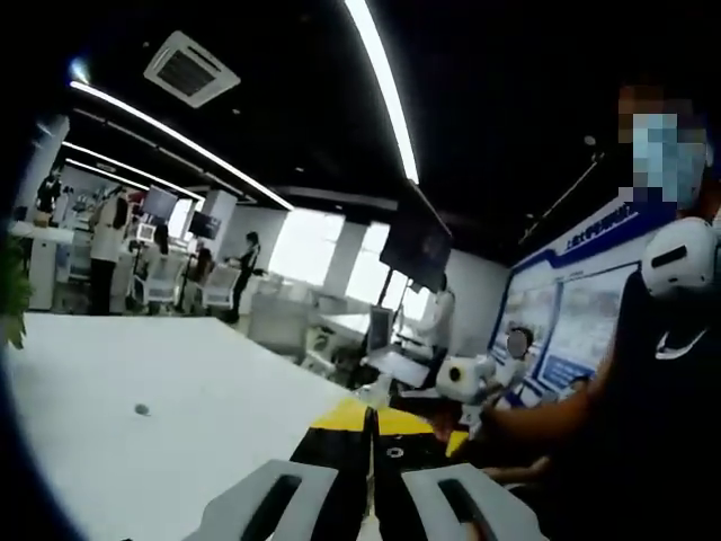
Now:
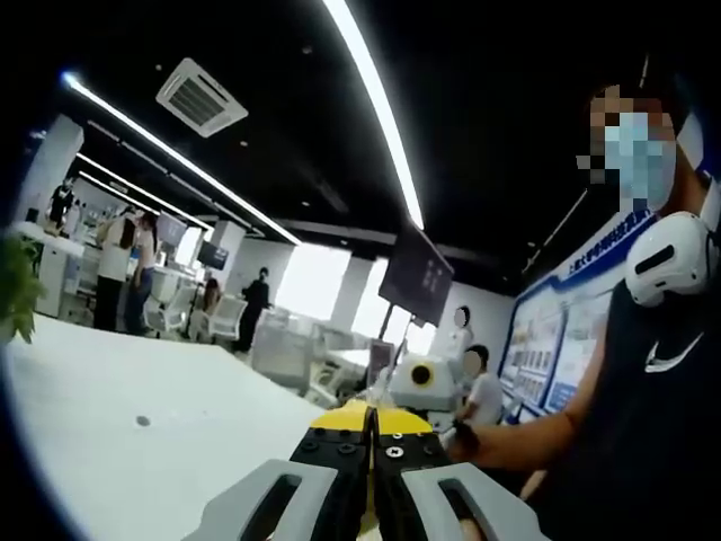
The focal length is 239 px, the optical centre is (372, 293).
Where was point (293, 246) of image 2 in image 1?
[286, 211]
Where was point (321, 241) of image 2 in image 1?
[315, 206]
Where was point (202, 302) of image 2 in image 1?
[195, 274]
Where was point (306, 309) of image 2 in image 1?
[299, 274]
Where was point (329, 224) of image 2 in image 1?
[324, 190]
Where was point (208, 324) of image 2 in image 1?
[202, 295]
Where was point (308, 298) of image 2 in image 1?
[301, 263]
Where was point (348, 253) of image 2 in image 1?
[342, 217]
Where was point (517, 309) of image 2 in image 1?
[512, 278]
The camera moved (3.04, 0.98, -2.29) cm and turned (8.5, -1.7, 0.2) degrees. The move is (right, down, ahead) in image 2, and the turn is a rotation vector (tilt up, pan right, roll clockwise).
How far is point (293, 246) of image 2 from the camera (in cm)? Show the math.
In image 1: (286, 211)
Lens distortion: too large to triangulate
Depth: about 570.1 cm
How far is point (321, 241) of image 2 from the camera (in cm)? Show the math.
In image 1: (315, 206)
Lens distortion: small
With the camera's turn undone = (315, 206) rotated by (-8.5, 1.7, -0.2) degrees = (324, 245)
Shift in y = 245 - 241 = 4 px, too small to triangulate
Depth: about 547.3 cm
